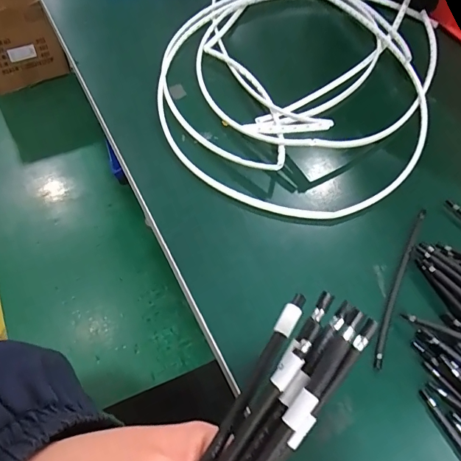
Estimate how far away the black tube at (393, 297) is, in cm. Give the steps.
Endpoints: (419, 212), (373, 367)
Physical size ~ 13.2 cm
Size in the image = sqrt((419 - 373)**2 + (367 - 212)**2) = 162 px
Focal length ~ 420 px
Depth = focal length * physical size / size in the image = 420 * 13.2 / 162 = 34.2 cm
